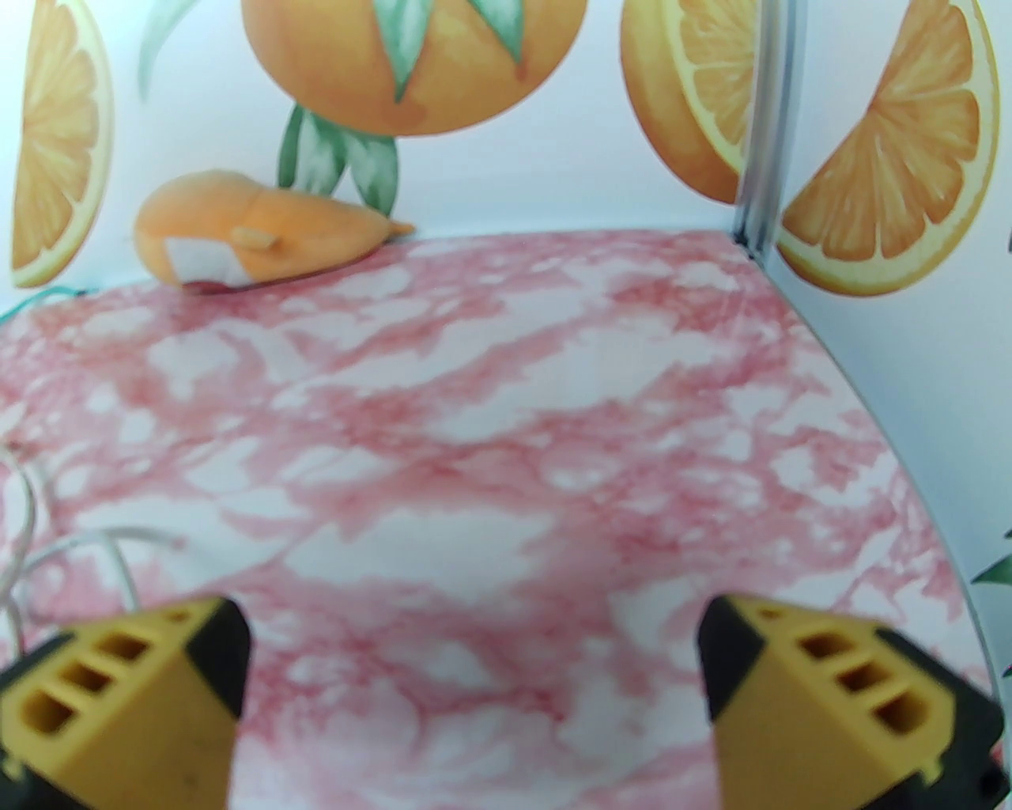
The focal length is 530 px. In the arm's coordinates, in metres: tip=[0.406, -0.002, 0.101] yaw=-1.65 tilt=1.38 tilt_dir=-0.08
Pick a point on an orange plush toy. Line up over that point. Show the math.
Orange plush toy: pixel (254, 231)
Going straight down, the gripper lands at: (491, 744)
Offset right in the image ≈ -0.151 m
Offset up in the image ≈ 0.283 m
Image right, in the arm's axes = (cos(yaw), sin(yaw)) = (cos(-1.65), sin(-1.65)) = (-0.079, -0.997)
Image up, in the arm's axes = (-sin(yaw), cos(yaw)) = (0.997, -0.079)
Move = offset right * image right + offset up * image up = -0.151 * (-0.079, -0.997) + 0.283 * (0.997, -0.079) = (0.294, 0.128) m
New position = tip + move = (0.406, -0.002) + (0.294, 0.128) = (0.700, 0.126) m
Length of the move = sqrt(0.294^2 + 0.128^2) = 0.321 m
Lined up before the move (within 0.02 m)? 0.321 >= 0.02, so no
